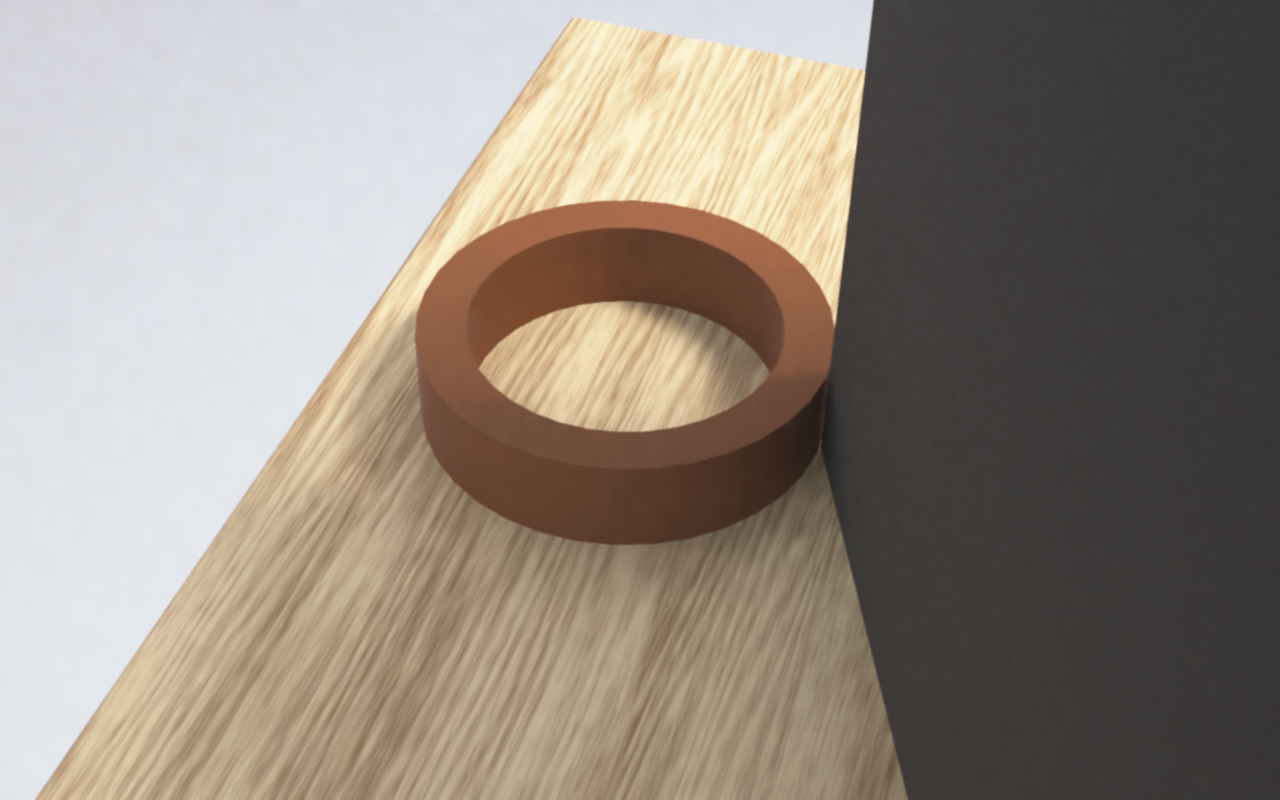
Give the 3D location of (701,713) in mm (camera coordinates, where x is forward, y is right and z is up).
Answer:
(376, 13, -65)

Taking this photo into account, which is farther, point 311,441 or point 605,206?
point 605,206

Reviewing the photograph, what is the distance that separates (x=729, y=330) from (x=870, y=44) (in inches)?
4.81

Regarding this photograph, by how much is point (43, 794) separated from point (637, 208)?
0.204 meters

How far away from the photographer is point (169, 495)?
156.0cm

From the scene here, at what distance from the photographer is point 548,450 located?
1.308ft

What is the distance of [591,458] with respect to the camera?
0.397 m

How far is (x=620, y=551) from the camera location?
41.0 cm

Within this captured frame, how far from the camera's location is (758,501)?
41.7cm

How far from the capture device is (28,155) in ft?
6.343

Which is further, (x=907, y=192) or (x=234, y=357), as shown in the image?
(x=234, y=357)

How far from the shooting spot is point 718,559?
408mm

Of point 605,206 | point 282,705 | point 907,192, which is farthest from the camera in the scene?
point 605,206

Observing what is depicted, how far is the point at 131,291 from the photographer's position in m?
1.766

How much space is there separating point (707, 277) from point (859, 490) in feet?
0.301

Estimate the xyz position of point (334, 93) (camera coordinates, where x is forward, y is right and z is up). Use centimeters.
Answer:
(203.5, -34.3, 34.4)

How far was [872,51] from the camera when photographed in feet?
1.177

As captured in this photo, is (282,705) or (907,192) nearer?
(907,192)

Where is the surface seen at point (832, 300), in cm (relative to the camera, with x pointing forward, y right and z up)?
(47.8, 5.1, 2.6)

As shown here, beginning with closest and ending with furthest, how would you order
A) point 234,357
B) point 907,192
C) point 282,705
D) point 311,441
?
point 907,192 < point 282,705 < point 311,441 < point 234,357

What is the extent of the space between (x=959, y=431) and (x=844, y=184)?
0.725ft

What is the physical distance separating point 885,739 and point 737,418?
0.080 metres

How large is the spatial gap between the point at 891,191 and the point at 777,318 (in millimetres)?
96
